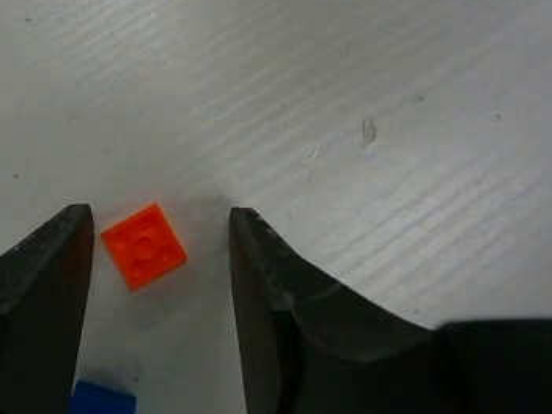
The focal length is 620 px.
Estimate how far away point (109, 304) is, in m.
0.155
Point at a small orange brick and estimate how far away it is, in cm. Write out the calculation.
Pixel: (142, 243)
Endpoints: (128, 219), (161, 276)
Size in the image = √((161 - 128)² + (276 - 219)²) = 66 px
Actual size ≈ 1.6 cm
Distance from the camera = focal length · actual size / size in the image = 620 · 1.6 / 66 = 15.0 cm
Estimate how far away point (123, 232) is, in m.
0.154
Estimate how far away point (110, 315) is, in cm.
15.5
